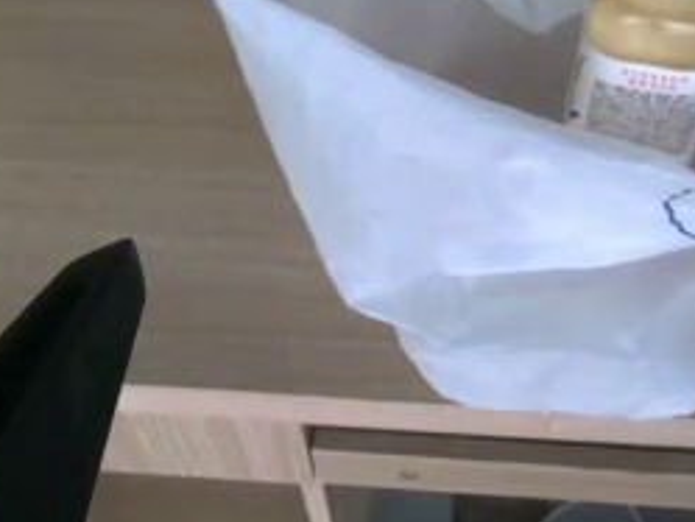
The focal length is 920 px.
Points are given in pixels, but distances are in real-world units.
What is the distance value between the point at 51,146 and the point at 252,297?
0.508 feet

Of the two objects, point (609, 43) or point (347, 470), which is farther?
point (347, 470)

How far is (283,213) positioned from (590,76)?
17.6 cm

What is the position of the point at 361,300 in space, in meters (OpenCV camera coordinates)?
(0.006, 0.016, 0.352)

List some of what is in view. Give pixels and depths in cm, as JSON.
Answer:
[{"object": "white plastic shopping bag", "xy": [434, 149], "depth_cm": 31.3}]

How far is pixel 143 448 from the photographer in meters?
0.53

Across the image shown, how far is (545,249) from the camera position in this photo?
339mm

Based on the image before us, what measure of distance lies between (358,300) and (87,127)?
0.25m

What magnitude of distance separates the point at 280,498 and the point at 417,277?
71.6 cm

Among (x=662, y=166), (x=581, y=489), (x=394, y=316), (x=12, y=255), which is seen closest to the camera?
(x=662, y=166)

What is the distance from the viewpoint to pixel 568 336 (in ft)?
1.18

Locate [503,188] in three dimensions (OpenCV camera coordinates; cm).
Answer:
(5.4, -2.4, 31.5)

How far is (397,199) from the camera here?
0.33 metres

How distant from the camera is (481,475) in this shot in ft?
1.71

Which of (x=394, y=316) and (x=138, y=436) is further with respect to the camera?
(x=138, y=436)

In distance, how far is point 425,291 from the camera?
1.149 ft

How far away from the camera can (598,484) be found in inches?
20.39

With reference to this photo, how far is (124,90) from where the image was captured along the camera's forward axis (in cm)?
54.4
